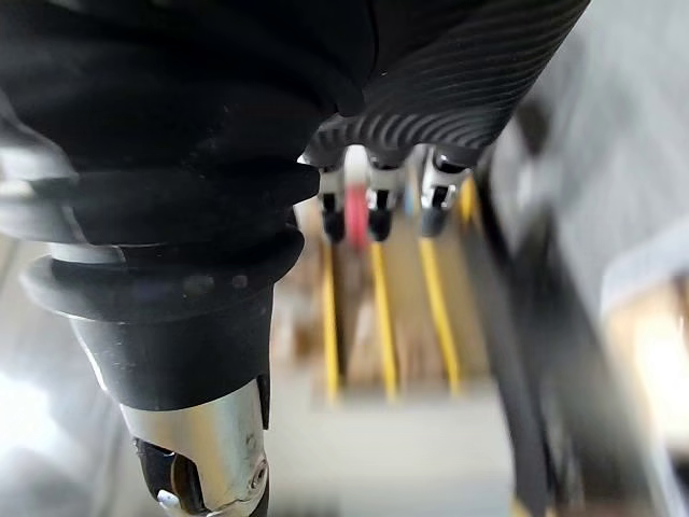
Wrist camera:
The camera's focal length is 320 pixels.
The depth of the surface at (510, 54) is 7.8 cm.
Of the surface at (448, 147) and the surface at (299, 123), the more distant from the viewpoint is the surface at (448, 147).
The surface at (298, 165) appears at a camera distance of 7.6 cm.
